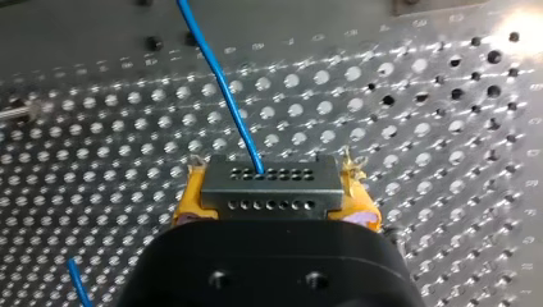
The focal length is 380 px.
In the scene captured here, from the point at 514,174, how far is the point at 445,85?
0.252ft

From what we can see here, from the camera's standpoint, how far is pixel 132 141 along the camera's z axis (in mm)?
303

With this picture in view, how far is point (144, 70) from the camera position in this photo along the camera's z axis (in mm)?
283

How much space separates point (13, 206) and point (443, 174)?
0.36 metres

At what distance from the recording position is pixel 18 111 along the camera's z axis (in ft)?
0.99

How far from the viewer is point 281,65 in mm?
259

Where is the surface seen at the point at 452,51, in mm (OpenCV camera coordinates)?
(109, -68, 235)

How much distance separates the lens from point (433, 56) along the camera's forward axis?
0.779ft

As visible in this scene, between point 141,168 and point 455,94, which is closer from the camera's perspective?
point 455,94

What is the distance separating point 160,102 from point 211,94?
0.136ft

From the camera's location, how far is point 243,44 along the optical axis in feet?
0.85

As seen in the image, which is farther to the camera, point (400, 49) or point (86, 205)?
point (86, 205)

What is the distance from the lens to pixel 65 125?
1.026ft

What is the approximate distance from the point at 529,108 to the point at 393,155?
0.09 metres

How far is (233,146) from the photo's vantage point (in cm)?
28.5

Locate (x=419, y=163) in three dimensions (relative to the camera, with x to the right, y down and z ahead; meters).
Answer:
(0.101, -0.001, 0.266)
